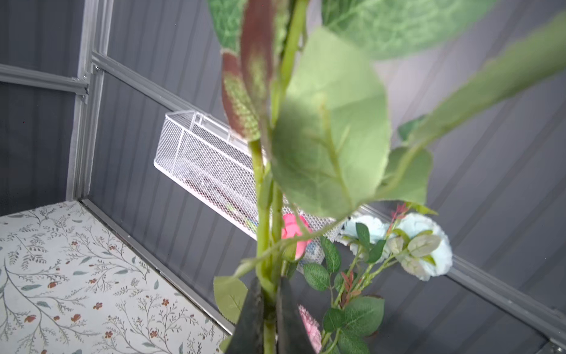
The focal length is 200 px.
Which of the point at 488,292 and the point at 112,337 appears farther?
the point at 112,337

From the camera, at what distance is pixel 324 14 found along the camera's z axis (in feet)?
0.20

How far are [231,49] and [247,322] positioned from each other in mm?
84

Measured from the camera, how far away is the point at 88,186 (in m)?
0.70

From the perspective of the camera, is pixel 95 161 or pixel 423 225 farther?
pixel 95 161

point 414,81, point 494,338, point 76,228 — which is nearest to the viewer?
point 414,81

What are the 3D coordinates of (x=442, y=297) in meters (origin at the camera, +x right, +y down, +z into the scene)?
(0.297, 0.210, 0.406)

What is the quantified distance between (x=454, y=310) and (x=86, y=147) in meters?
1.06

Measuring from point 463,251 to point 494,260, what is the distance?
0.140 feet

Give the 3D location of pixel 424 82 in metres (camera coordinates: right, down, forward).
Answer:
(0.237, -0.149, 0.354)

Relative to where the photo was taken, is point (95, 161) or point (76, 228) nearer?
point (76, 228)

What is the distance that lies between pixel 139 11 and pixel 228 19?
66.9 cm

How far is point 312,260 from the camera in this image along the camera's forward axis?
13.55 inches

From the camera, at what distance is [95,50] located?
0.56 meters

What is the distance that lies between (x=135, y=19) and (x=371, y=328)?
792 millimetres

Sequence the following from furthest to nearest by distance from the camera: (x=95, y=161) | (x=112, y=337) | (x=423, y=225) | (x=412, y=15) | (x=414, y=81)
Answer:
1. (x=95, y=161)
2. (x=112, y=337)
3. (x=414, y=81)
4. (x=423, y=225)
5. (x=412, y=15)

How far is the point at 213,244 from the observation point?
555 millimetres

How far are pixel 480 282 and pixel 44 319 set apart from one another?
840 mm

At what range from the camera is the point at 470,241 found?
37.4 cm

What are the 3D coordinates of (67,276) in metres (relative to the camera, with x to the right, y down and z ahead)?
(-0.538, 0.231, 0.486)

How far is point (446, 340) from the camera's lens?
1.371 ft

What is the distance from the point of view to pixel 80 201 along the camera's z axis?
0.69 meters

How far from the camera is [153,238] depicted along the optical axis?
0.63 meters
